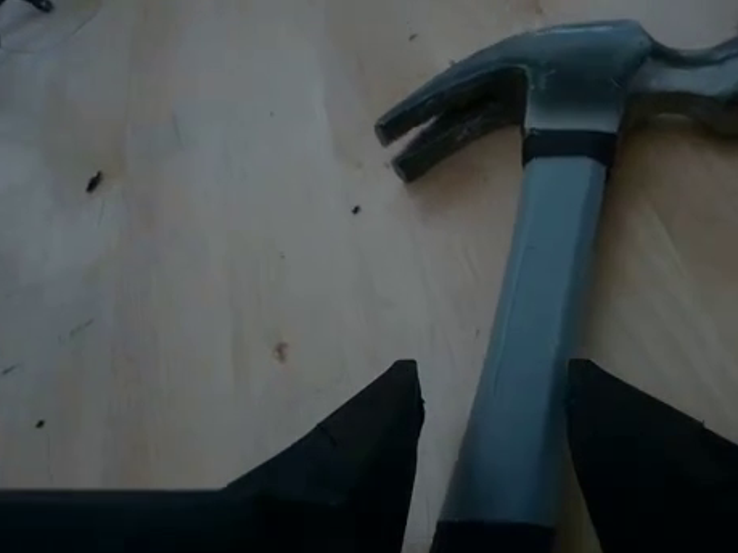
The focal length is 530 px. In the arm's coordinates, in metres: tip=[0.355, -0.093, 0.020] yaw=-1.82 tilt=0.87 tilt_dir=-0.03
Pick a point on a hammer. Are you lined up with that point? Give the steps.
Hammer: pixel (573, 81)
Going straight down, the gripper lands at: (493, 387)
Gap right in the image ≈ 0.026 m
Gap up in the image ≈ 0.081 m
Image right, in the arm's axes = (cos(yaw), sin(yaw)) = (cos(-1.82), sin(-1.82)) = (-0.247, -0.969)
Image up, in the arm's axes = (-sin(yaw), cos(yaw)) = (0.969, -0.247)
Move = gap right × image right + gap up × image up = 0.026 × (-0.247, -0.969) + 0.081 × (0.969, -0.247) = (0.072, -0.045) m
New position = tip + move = (0.355, -0.093) + (0.072, -0.045) = (0.427, -0.138) m
Distance to move = √(0.072² + (-0.045)²) = 0.085 m
Lined up (within 0.02 m)? 0.085 ≥ 0.02, so no
